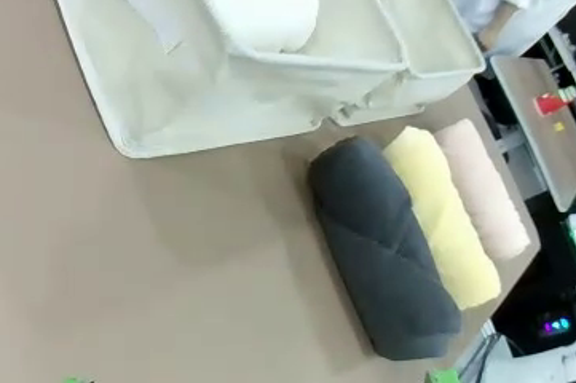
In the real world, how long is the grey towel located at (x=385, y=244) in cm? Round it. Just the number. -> 21
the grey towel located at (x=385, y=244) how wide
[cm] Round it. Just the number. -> 9
